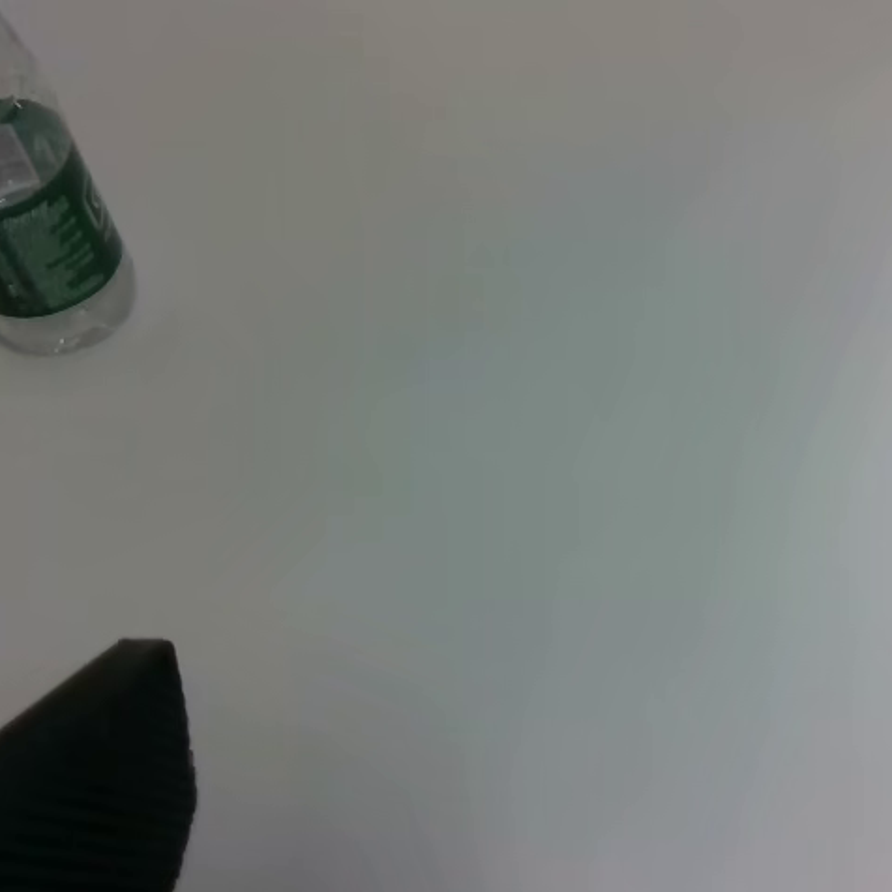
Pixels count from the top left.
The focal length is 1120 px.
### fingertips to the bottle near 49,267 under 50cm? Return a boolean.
True

